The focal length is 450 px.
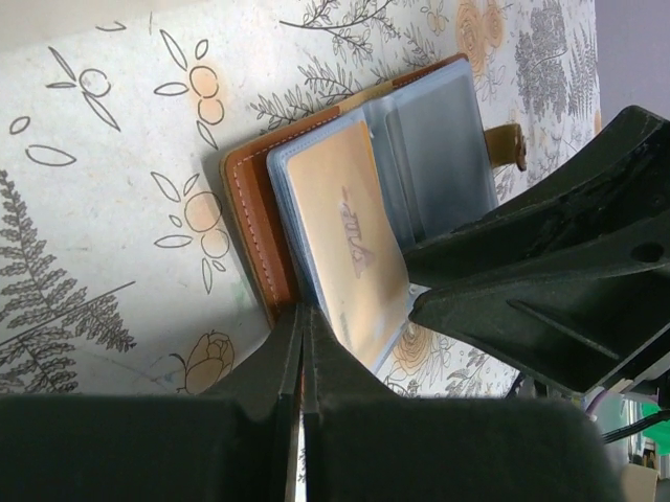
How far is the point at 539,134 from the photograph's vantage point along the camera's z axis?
14.62 inches

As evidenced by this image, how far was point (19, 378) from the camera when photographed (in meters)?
0.090

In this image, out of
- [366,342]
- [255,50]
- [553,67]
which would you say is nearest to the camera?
[255,50]

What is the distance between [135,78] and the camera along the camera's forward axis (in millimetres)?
110

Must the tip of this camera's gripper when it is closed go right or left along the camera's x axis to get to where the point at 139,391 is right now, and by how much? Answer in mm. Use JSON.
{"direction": "left", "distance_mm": 39}

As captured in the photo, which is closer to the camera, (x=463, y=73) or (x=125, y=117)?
(x=125, y=117)

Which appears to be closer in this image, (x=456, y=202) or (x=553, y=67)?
(x=456, y=202)

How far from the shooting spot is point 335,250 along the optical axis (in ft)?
0.486

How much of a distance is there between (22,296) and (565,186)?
0.628 feet

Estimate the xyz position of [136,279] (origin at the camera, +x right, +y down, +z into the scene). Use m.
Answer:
(-0.050, 0.007, 0.110)

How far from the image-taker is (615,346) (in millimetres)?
173

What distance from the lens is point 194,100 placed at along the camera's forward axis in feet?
0.402

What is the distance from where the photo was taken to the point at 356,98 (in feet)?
0.564

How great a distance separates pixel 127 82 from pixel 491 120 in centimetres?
23.9

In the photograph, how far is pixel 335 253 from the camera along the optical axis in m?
0.148

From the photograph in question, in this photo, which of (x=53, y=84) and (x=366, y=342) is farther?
(x=366, y=342)

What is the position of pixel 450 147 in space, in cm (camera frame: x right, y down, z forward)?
(5.3, -4.8, 21.2)

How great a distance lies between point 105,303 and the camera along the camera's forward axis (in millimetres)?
104

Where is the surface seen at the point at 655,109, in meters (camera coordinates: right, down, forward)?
(0.390, -0.173, 0.566)

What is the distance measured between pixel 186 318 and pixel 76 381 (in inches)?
1.22

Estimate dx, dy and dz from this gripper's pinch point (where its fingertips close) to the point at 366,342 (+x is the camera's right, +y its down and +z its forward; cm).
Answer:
(2.2, 1.3, 1.5)

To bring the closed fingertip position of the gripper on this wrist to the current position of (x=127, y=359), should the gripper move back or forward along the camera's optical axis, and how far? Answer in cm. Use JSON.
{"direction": "back", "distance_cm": 4.0}

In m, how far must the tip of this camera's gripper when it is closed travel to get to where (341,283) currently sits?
0.016

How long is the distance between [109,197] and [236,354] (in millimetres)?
59

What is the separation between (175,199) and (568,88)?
0.438 m

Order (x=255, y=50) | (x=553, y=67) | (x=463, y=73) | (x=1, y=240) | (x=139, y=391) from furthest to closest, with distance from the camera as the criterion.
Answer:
(x=553, y=67) > (x=463, y=73) > (x=255, y=50) > (x=139, y=391) > (x=1, y=240)
